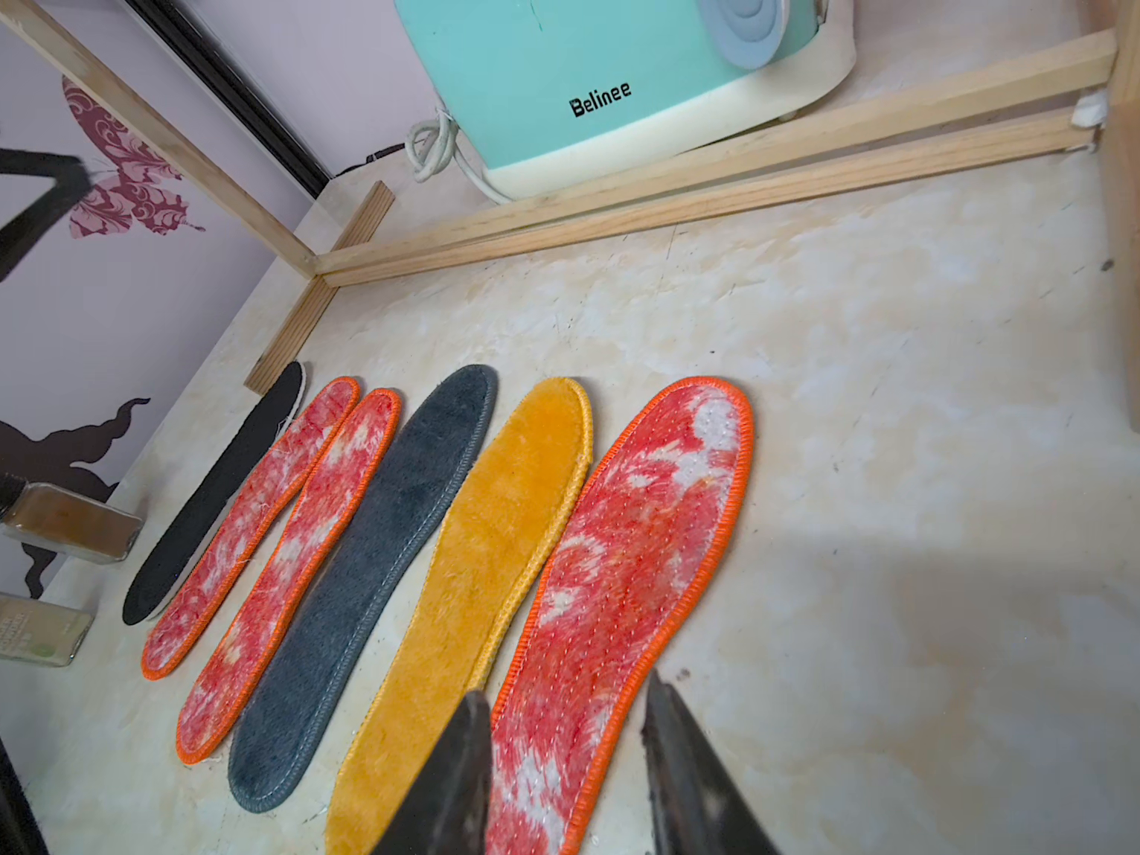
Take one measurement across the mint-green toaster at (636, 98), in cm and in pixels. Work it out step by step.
True size ≈ 25.4 cm
Edges: (441, 98), (817, 98)
Size in pixels = 817 − 441 = 376 px
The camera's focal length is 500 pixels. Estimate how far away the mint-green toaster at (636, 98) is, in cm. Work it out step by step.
Distance from the camera = focal length × true size / size in pixels = 500 × 25.4 / 376 = 33.8 cm
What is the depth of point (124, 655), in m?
0.397
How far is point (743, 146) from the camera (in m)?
0.266
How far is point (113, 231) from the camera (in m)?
0.630
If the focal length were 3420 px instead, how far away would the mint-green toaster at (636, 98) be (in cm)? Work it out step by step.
Distance from the camera = focal length × true size / size in pixels = 3420 × 25.4 / 376 = 231.0 cm
